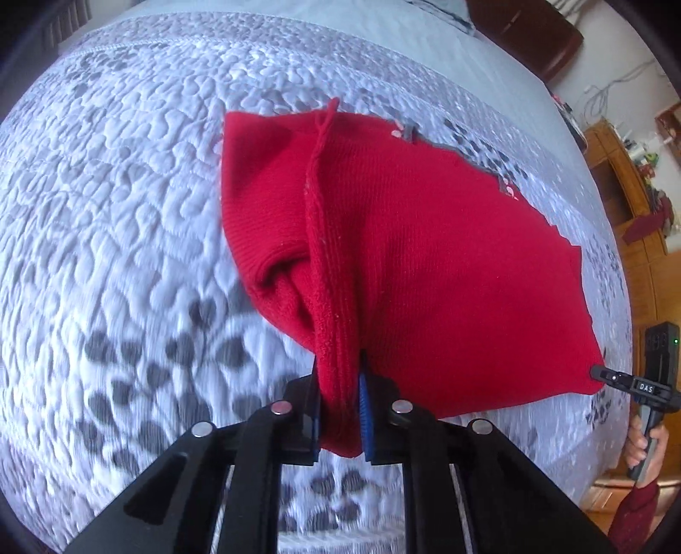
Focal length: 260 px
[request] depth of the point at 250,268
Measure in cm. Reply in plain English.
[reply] That's 12 cm.
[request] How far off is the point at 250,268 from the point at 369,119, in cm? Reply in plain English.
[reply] roughly 18 cm
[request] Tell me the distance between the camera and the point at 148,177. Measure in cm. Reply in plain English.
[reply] I'd say 15 cm.
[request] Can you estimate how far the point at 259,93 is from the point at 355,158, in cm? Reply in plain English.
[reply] 15 cm
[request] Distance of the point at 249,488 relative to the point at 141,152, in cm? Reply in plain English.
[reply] My estimate is 24 cm.
